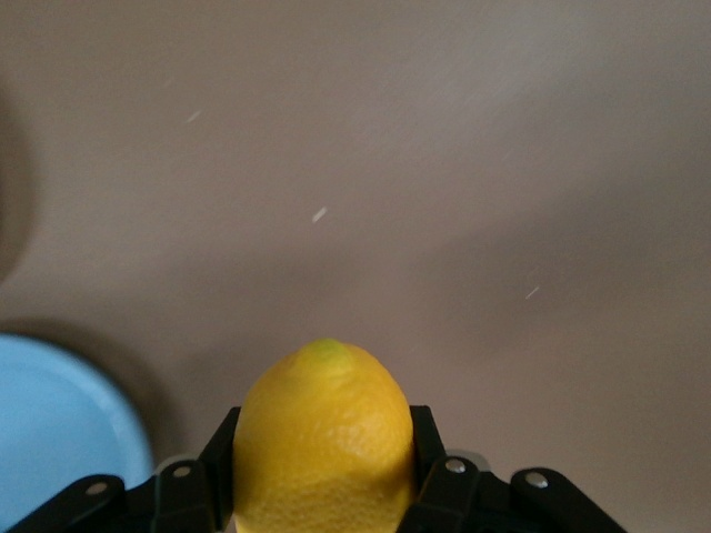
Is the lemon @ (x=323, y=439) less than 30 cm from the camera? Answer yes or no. Yes
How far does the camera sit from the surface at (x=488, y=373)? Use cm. 32.0 cm
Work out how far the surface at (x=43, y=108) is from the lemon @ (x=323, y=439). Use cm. 28.7 cm
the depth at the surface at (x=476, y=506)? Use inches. 4.0 in
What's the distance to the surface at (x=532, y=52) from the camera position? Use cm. 27.9 cm
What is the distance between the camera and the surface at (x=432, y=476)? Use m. 0.109 m
